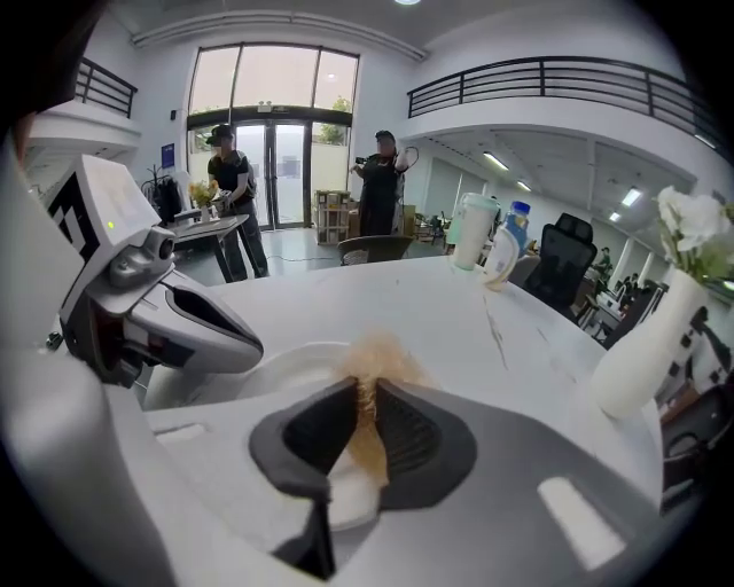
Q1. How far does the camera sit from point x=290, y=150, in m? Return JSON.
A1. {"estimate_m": 2.80}

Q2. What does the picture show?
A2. A wide-angle view from a robot's gripper holding something brownish and translucent over a white table, with another robotic gripper at the left and two people in the bright room beyond.

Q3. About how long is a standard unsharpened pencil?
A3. About 19 cm

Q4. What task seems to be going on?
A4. The robot seems to be handling a brownish, translucent item over the table.

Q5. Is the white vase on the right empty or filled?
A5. It is filled with white flowers and some greenery.

